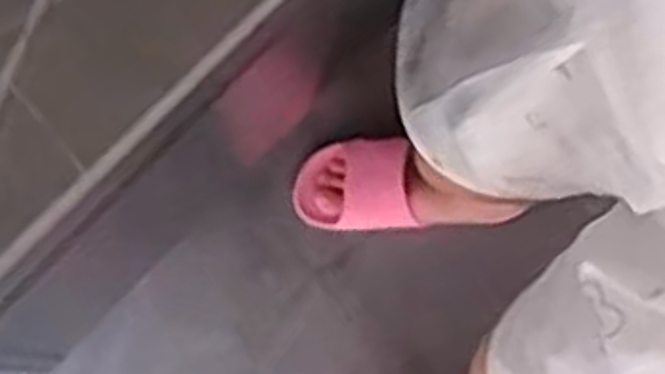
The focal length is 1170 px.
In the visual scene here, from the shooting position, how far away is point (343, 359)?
1253 mm

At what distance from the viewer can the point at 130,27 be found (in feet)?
1.544

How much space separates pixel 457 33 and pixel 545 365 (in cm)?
19.0

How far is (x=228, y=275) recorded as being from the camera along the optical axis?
1.254m

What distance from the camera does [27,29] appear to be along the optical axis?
46.8cm

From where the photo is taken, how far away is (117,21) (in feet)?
1.542

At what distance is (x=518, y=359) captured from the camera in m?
0.706

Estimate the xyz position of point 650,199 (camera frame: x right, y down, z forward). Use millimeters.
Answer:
(128, 5, 490)

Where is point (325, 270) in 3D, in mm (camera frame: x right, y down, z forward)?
(-8, 89, 1264)

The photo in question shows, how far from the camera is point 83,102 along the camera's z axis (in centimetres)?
46.4

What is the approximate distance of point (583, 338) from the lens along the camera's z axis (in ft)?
2.016

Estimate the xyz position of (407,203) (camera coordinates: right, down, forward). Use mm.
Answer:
(79, 17, 1259)

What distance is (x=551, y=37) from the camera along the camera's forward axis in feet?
1.672

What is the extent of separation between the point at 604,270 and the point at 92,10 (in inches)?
10.81
